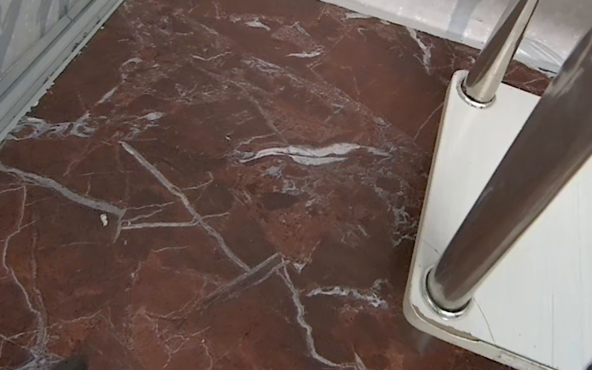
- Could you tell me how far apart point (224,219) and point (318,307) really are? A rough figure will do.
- 9 cm.
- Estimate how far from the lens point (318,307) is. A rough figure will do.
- 35 cm.
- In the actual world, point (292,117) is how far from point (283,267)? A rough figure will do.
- 13 cm.
